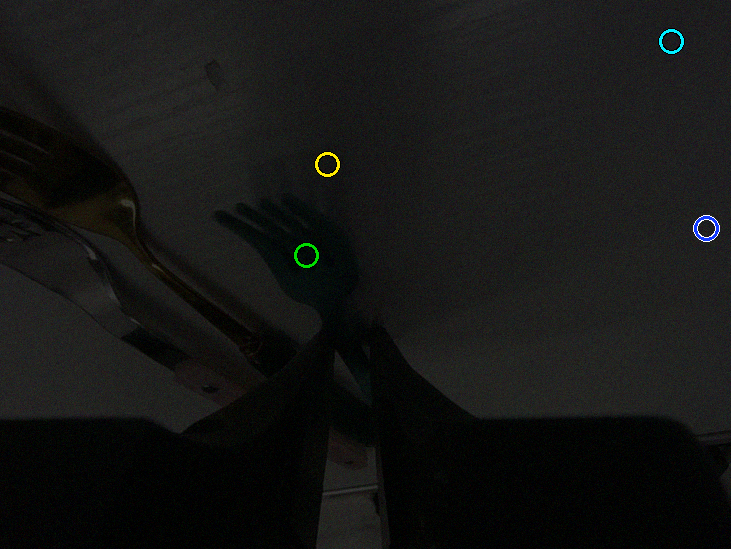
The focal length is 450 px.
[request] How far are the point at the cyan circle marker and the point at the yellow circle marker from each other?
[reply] 0.071 m
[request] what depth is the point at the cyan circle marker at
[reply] 0.085 m
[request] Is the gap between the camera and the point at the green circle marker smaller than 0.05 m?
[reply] No
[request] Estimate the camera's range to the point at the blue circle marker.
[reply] 0.122 m
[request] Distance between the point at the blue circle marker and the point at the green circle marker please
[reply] 0.109 m
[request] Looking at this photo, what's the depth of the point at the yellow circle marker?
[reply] 0.100 m
